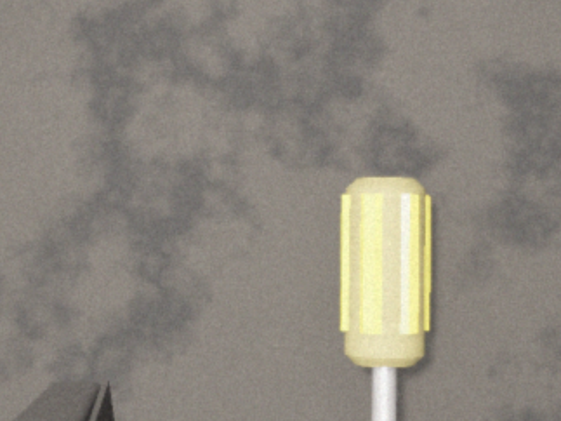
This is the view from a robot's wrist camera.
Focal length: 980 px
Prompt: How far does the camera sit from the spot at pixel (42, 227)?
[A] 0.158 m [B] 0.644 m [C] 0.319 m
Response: [C] 0.319 m

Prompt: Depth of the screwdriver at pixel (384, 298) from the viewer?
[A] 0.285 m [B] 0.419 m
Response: [A] 0.285 m

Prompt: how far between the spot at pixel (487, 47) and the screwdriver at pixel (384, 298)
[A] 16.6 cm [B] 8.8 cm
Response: [B] 8.8 cm

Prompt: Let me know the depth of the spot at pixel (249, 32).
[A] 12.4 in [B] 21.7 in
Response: [A] 12.4 in

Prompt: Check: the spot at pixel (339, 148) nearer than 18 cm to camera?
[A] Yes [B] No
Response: [B] No

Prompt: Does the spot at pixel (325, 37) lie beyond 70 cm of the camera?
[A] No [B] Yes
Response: [A] No

